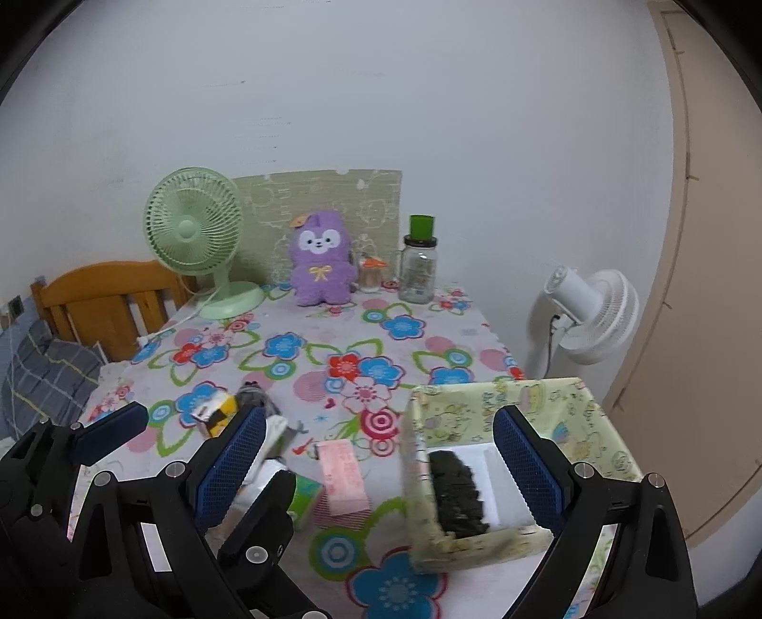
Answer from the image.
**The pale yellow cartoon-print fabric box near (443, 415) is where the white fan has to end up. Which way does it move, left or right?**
Left.

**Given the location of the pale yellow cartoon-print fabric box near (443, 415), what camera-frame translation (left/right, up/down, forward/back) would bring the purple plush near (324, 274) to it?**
Right: 17.9 centimetres; down: 19.9 centimetres; back: 32.4 centimetres.

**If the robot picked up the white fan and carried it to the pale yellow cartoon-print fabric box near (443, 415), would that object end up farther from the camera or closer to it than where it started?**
Closer.

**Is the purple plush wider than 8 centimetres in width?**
Yes.

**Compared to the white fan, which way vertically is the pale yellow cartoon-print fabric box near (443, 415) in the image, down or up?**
Down.

